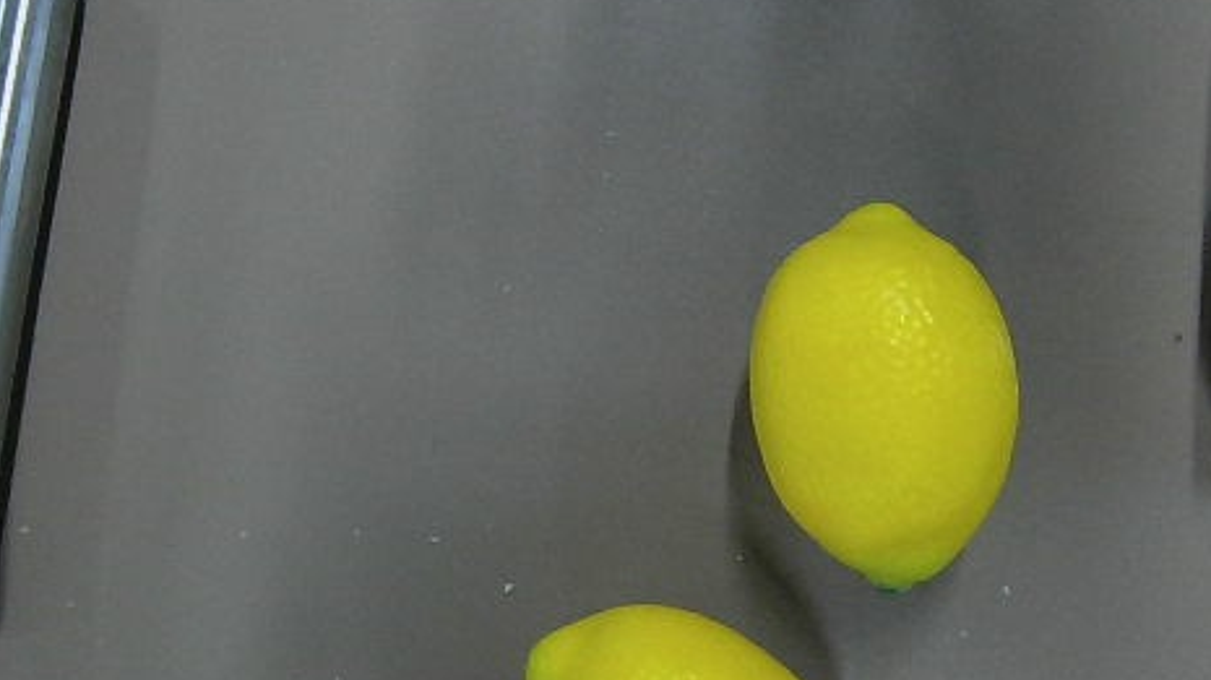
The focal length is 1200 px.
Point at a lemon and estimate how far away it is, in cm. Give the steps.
Position in the image: (881, 345)
Edges: (772, 281), (993, 502)
Span in pixels = sqrt((993 - 772)^2 + (502 - 281)^2) = 313 px
True span ≈ 7.2 cm
Depth = focal length * true span / span in pixels = 1200 * 7.2 / 313 = 27.6 cm
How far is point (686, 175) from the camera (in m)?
0.351
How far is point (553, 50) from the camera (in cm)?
36.1
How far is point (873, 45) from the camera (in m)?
0.352
